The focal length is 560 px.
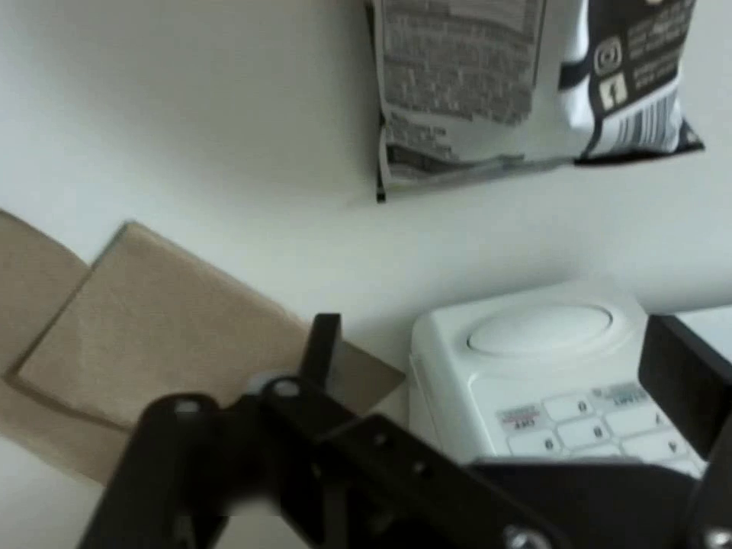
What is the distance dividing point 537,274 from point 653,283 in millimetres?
70

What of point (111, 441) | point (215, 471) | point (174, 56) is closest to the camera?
point (215, 471)

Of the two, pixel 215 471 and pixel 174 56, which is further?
pixel 174 56

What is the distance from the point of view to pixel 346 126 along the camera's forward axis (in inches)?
8.62

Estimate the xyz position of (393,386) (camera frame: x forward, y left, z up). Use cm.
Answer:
(31.0, -1.6, -6.3)

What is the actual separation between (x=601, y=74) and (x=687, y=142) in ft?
0.197

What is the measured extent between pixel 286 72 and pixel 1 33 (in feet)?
0.297

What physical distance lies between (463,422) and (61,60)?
19.2 centimetres

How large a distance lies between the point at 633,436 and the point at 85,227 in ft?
0.741

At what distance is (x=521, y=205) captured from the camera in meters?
0.254

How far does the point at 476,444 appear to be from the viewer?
0.206 metres

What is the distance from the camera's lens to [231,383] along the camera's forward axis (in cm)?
28.9

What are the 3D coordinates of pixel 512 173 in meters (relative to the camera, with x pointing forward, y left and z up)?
(0.229, -0.060, 0.042)

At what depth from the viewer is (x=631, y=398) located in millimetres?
213

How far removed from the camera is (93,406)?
28.2cm

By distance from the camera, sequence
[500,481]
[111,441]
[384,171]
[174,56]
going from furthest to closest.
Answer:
[111,441] → [384,171] → [174,56] → [500,481]

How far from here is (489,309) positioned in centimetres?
26.2

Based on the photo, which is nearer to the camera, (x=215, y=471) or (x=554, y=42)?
(x=215, y=471)

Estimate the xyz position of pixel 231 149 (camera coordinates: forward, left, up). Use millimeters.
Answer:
(218, 52, 48)

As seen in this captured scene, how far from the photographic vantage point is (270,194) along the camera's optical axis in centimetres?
23.2

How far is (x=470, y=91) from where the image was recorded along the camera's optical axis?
178 millimetres

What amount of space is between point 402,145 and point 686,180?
0.147 meters

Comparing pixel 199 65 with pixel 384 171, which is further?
pixel 384 171
